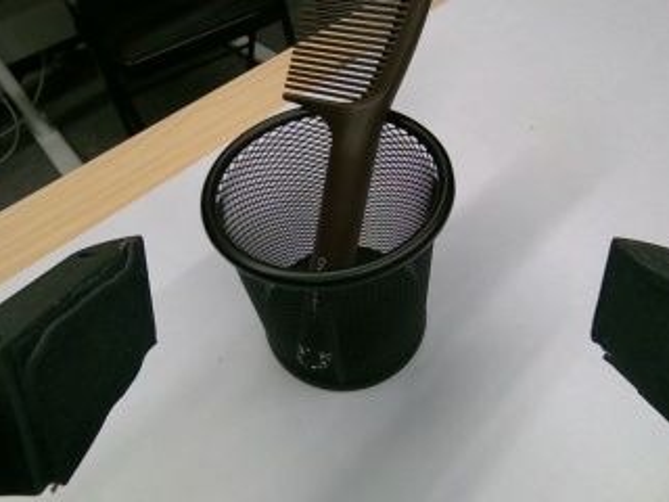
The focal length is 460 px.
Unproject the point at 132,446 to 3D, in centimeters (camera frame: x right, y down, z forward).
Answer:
(-9.3, 9.0, 20.9)

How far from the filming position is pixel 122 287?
81mm

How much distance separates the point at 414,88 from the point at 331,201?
8.61 inches

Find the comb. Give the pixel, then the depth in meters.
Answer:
(352, 126), 0.166 meters

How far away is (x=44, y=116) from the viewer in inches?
60.88

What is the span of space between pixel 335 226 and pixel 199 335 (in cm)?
11.1

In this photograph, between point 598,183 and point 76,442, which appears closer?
point 76,442

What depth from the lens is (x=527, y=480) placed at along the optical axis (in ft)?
0.606

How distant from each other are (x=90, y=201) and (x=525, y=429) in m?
0.321

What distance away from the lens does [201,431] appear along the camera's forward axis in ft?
0.688

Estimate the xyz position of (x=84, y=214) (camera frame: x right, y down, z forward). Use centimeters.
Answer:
(-18.1, -2.7, 33.1)

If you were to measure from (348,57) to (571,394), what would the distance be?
17.5 cm

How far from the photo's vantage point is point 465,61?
1.212ft

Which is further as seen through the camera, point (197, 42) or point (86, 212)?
point (197, 42)

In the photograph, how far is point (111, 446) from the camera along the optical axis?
0.210 meters

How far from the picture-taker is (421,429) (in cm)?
20.1

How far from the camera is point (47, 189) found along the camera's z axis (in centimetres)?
35.3

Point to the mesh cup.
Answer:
(337, 304)

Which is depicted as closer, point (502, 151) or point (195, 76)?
point (502, 151)
